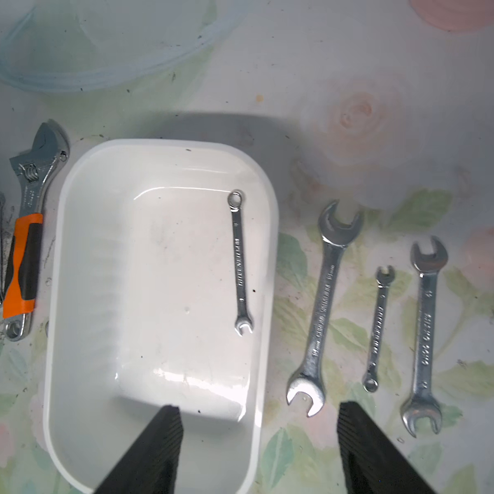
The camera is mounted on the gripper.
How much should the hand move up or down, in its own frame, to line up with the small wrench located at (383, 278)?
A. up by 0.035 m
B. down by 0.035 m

B

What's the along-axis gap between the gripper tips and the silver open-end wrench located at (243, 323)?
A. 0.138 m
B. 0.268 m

A

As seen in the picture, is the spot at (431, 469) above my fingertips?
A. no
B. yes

A

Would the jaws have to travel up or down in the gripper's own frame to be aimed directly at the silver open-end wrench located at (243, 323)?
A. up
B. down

B

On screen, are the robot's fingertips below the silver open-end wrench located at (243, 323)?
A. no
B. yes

B

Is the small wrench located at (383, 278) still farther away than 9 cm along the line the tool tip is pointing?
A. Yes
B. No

A

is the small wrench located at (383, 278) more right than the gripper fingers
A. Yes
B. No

A

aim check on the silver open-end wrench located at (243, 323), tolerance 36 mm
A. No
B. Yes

A

